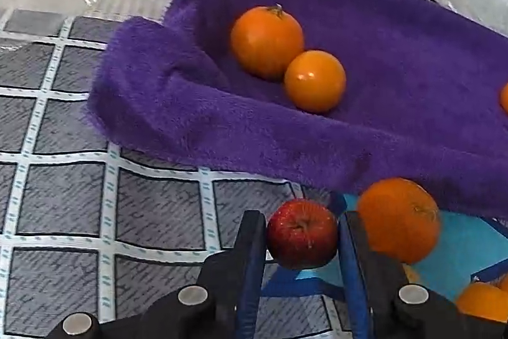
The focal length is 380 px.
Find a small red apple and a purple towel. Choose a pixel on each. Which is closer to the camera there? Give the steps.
Small red apple: pixel (301, 233), depth ≈ 11.0 cm
Purple towel: pixel (419, 112), depth ≈ 25.2 cm
Comparison: 11.0 < 25.2
Answer: small red apple
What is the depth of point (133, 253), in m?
0.13
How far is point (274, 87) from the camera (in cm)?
21.1
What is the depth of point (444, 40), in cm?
34.7
